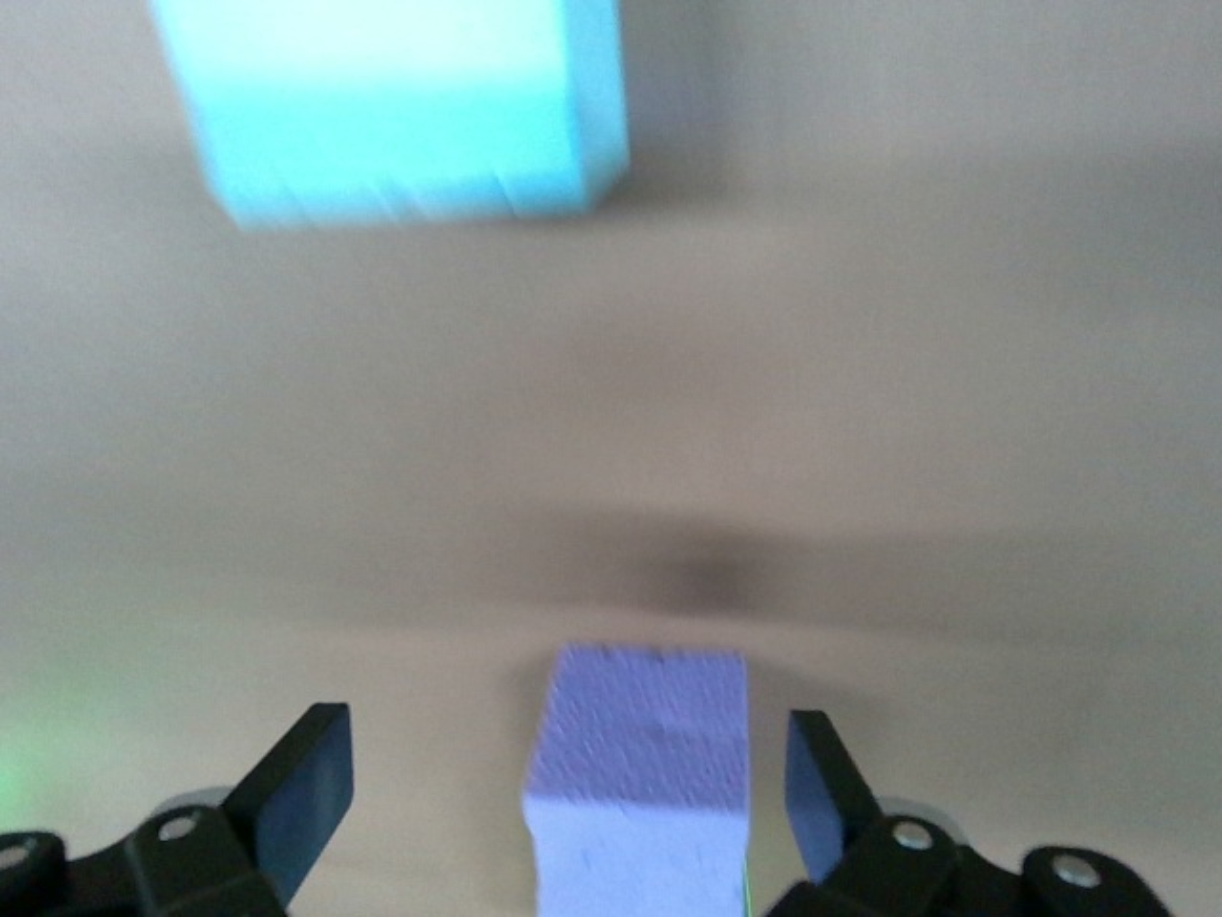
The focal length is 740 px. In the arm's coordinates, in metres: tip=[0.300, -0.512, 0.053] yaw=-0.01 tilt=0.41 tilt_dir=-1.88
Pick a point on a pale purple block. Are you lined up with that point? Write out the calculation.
Pale purple block: pixel (638, 774)
Going straight down, the gripper lands at: (607, 583)
Offset right in the picture ≈ 0.014 m
Offset up in the picture ≈ -0.019 m
Picture right, in the arm's axes = (cos(yaw), sin(yaw)) = (cos(-0.01), sin(-0.01)) = (1.000, -0.010)
Picture up, in the arm's axes = (-sin(yaw), cos(yaw)) = (0.010, 1.000)
Move = offset right × picture right + offset up × picture up = 0.014 × (1.000, -0.010) + (-0.019) × (0.010, 1.000) = (0.014, -0.019) m
Target = tip + move = (0.300, -0.512) + (0.014, -0.019) = (0.314, -0.531) m
Distance to move = √(0.014² + (-0.019)²) = 0.024 m
Lined up (within 0.02 m)? 0.024 ≥ 0.02, so no
